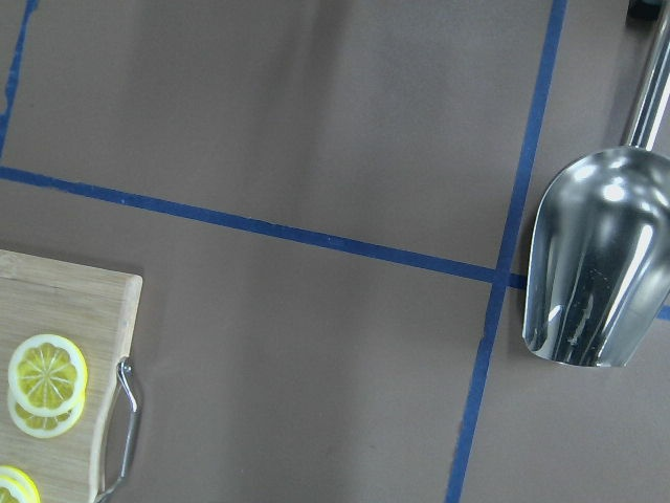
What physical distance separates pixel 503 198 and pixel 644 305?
4.46 inches

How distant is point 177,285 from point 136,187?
8.2 cm

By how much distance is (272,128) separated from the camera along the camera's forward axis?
36.5 cm

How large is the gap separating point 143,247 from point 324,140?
0.524 feet

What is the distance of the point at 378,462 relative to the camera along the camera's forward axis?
1.153 feet

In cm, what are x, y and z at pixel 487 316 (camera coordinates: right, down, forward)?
(10.8, 4.8, 34.8)

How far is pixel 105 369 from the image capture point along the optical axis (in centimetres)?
35.4

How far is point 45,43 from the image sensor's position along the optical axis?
383 millimetres

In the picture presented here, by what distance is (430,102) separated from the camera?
35.5 centimetres

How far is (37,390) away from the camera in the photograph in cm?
35.0

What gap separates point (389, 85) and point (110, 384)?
0.301 meters

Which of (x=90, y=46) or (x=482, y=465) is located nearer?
(x=482, y=465)

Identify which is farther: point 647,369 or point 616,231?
point 647,369

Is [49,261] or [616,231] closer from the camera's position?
[616,231]

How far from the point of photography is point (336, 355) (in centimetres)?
35.6

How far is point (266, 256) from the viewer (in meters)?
0.363

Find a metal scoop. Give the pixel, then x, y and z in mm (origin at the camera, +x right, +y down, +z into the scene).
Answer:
(593, 262), at (167, 8, 314)

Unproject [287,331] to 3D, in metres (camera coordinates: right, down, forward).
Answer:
(-0.036, 0.061, 0.360)
